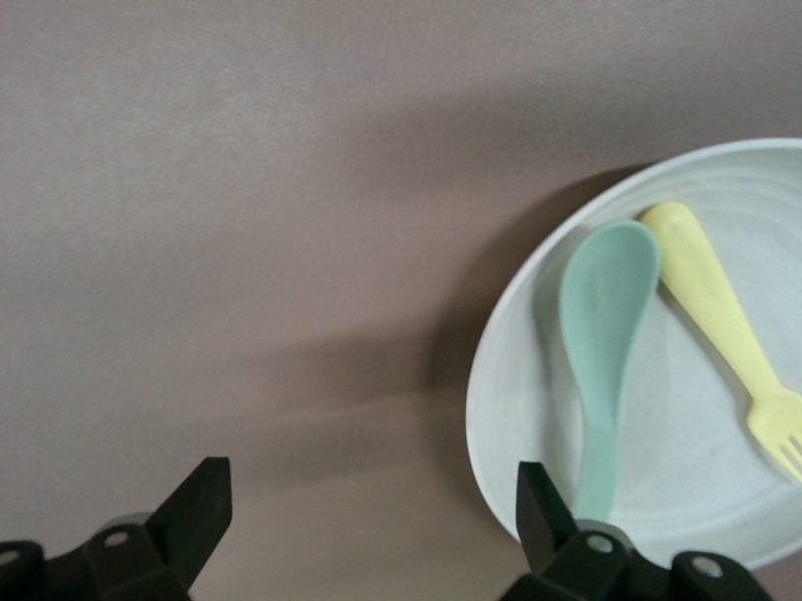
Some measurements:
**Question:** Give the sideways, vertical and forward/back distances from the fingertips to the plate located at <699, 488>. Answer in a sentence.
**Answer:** That's 6.1 inches to the right, 1.3 inches down and 2.7 inches forward.

